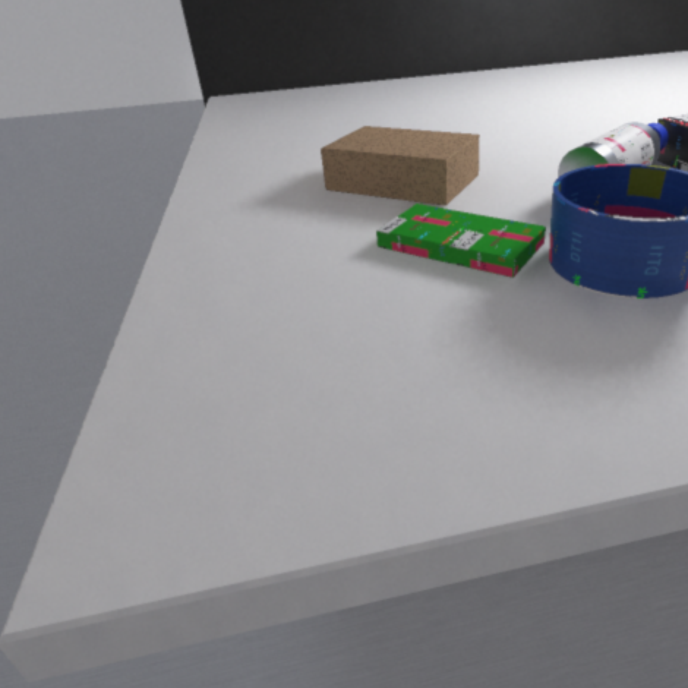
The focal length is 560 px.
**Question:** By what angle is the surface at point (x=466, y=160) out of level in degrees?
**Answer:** 90 degrees.

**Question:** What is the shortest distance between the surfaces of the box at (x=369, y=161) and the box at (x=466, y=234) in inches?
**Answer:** 1.4 in.

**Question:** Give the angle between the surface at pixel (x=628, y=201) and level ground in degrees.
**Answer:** 88 degrees.

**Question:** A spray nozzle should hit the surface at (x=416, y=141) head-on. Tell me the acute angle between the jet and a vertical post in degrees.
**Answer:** 0 degrees.

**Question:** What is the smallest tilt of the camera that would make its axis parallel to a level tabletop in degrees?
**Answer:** 35 degrees.

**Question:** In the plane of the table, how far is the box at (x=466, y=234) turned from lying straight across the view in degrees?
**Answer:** 37 degrees.

